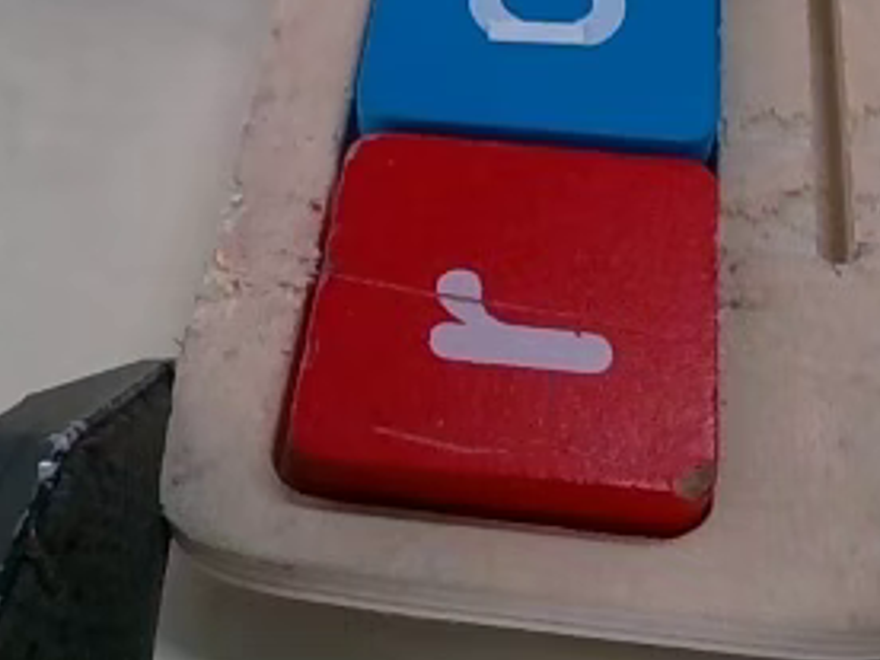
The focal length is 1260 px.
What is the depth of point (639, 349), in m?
0.090
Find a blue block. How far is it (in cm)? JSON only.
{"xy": [543, 14], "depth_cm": 10.7}
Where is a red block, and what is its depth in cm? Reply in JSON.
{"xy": [505, 361], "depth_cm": 9.0}
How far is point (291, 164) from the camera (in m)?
0.106
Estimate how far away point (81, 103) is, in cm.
11.6
